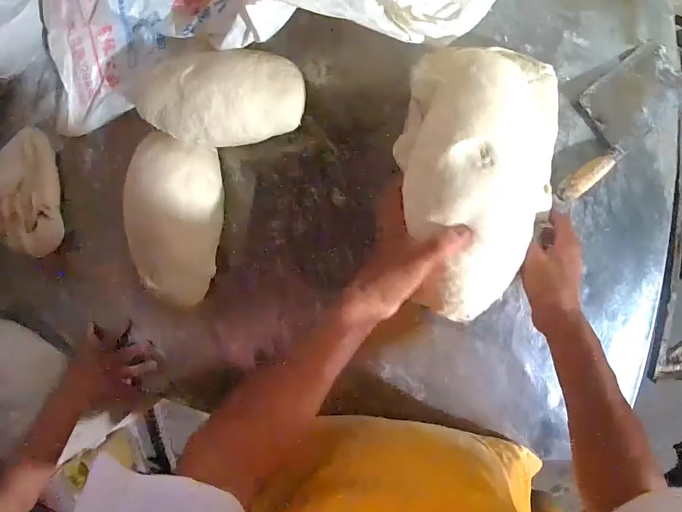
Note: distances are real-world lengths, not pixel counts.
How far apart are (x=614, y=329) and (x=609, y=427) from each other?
0.215 m

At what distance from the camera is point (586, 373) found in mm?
366

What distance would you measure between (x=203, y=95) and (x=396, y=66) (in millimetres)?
261

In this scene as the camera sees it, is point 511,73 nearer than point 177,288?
Yes

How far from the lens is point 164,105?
18.30 inches

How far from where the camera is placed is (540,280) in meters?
0.408

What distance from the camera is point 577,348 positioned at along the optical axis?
376 mm

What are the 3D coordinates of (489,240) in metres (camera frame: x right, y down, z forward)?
(0.140, -0.014, 0.388)

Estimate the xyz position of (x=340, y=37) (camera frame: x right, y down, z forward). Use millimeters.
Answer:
(-9, -298, 532)

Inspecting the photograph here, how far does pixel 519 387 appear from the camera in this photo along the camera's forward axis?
53.4 centimetres

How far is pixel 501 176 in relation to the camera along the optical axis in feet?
1.238

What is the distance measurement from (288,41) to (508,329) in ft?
1.625

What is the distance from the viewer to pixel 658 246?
0.477 metres

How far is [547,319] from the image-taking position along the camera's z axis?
1.331 feet

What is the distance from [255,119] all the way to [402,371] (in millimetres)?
371

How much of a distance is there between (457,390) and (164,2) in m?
0.711

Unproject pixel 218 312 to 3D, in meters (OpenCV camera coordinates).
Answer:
(-0.174, 0.082, 0.584)

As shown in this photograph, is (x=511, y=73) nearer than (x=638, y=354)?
Yes

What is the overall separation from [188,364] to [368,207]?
0.349m

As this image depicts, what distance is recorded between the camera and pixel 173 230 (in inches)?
19.56
